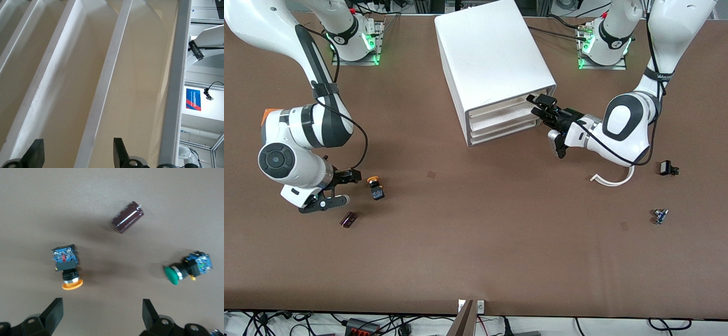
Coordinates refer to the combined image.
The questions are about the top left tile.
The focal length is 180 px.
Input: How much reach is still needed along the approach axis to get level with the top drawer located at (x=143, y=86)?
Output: 4.5 centimetres.
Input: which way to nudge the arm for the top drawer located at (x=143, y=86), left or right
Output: Right.
